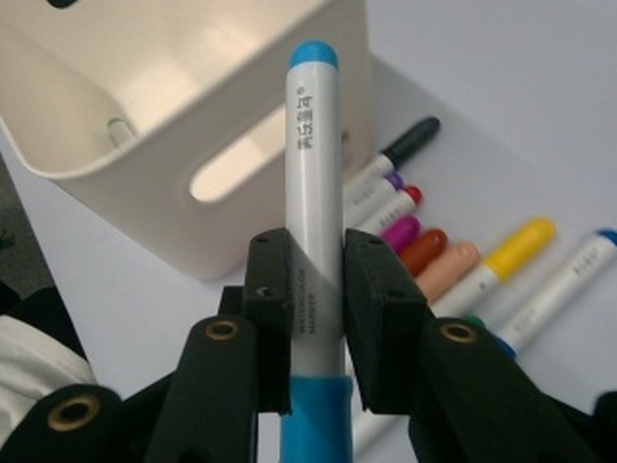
From the camera's point of view, is the bin at pixel <153, 107> or point <614, 244> farther away? Return JSON.
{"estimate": "bin at pixel <153, 107>"}
Along the viewing direction, how far away is the loose markers at pixel <442, 261>? I need it in inches. Return JSON.
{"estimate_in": 9.7}
Please tell me the depth of the blue-capped marker at pixel <315, 193> as seen from the camera. I need it in inches. Return JSON.
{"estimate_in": 3.9}
Depth of point <446, 95> from the viewer? I need it in inches. Return JSON.
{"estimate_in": 12.2}
Camera-to-point <72, 62> range? I need it in inches. Return JSON.
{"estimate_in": 13.5}
Give the 3D distance separating the loose markers at pixel <442, 261> and the blue-capped marker at pixel <315, 193>. I need it in inches. Return JSON.
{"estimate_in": 6.5}
